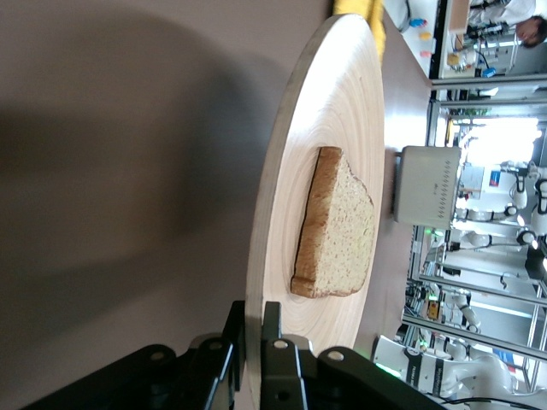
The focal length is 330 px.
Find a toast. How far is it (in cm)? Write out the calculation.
Pixel: (340, 228)
Edges: (326, 295), (351, 168)
Span in the image = sqrt((351 - 326)**2 + (295 - 168)**2) = 129 px
Actual span ~ 10.6 cm
Distance = focal length * actual span / span in the image = 330 * 10.6 / 129 = 27.1 cm
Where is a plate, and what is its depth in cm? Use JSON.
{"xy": [345, 102], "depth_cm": 27.4}
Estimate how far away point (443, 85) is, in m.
1.47
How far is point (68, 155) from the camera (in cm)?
17.5
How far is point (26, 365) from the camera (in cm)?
17.0
